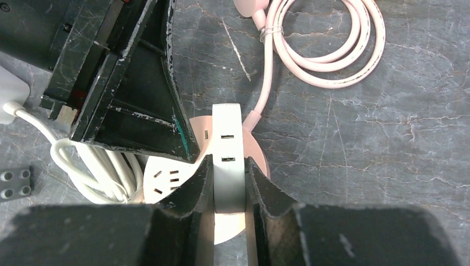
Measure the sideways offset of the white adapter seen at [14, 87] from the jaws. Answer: 221 mm to the left
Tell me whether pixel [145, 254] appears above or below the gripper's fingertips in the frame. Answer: below
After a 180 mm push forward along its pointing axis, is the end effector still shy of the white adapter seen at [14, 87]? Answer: no
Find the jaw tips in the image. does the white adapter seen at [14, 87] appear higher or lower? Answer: higher
